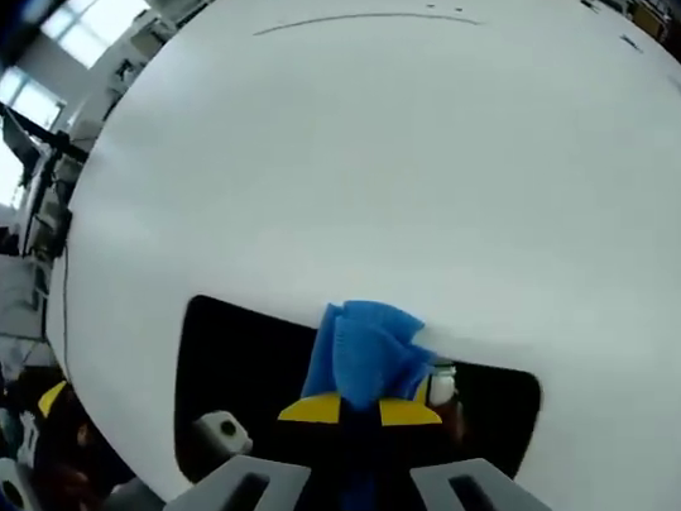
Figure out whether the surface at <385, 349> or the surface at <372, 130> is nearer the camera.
The surface at <385, 349>
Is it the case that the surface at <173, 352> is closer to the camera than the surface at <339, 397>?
No
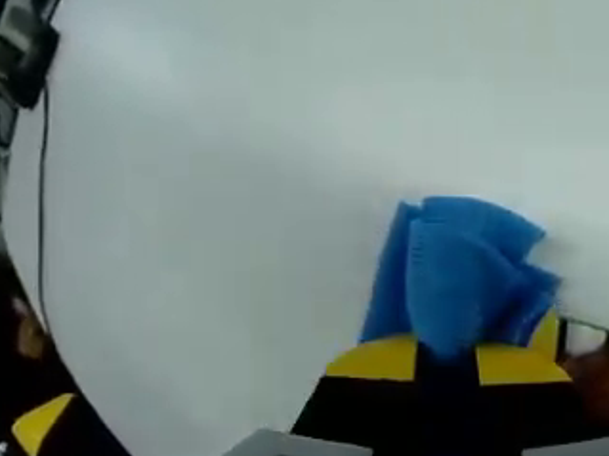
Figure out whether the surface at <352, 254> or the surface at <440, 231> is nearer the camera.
The surface at <440, 231>
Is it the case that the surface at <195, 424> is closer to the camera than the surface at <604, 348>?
No
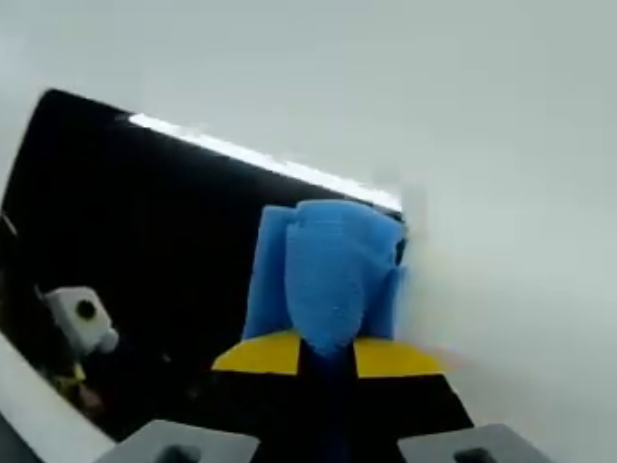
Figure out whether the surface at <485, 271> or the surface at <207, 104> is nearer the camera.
The surface at <485, 271>
